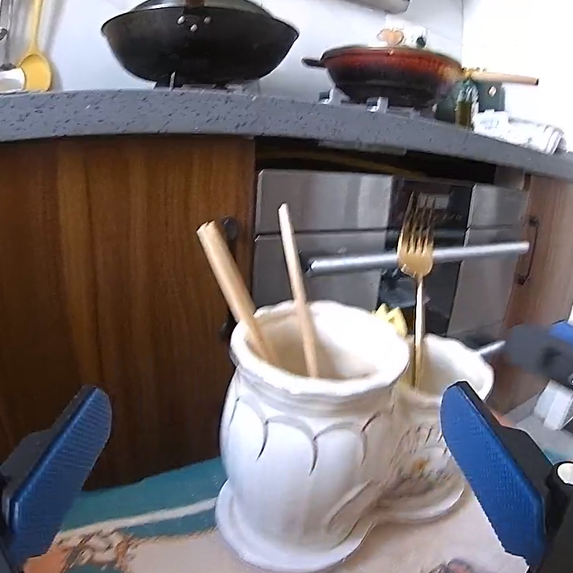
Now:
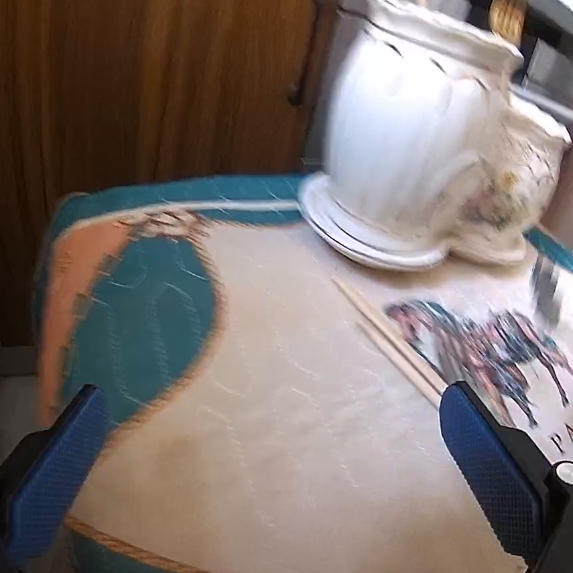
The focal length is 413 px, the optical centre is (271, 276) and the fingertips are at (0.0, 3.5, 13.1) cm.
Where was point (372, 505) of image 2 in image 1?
out of view
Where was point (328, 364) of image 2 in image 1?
out of view
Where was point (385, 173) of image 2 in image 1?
[273, 519]
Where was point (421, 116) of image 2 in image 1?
[292, 476]
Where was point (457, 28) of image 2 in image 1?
[311, 392]
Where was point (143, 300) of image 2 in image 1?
out of view
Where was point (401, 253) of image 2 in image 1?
[313, 558]
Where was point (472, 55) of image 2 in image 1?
[335, 408]
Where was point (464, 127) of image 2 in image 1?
[343, 472]
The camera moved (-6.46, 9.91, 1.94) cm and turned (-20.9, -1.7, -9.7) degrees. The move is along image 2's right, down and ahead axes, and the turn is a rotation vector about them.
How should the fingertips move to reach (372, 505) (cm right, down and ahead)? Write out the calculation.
Same point in image 1: out of view, so can't triangulate
Depth ≈ 13.8 cm
Right of the camera ≈ 3.9 cm
Down from the camera ≈ 8.8 cm
From the fingertips = (right, down, depth) - fingertips = (3.9, 8.8, 13.8) - (0.0, 3.5, 13.1) = (3.9, 5.3, 0.7) cm
Between the fingers? no
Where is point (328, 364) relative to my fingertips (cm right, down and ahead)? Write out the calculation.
Same point in image 1: out of view, so can't triangulate
Depth ≈ 18.8 cm
Right of the camera = (x - centre x) × depth / focal length = (328 - 271) × 18.8 / 413 = 2.6 cm
Down from the camera = (y - centre y) × depth / focal length = (364 - 276) × 18.8 / 413 = 4.0 cm
From the fingertips = (right, down, depth) - fingertips = (2.6, 4.0, 18.8) - (0.0, 3.5, 13.1) = (2.6, 0.5, 5.7) cm
Between the fingers? no
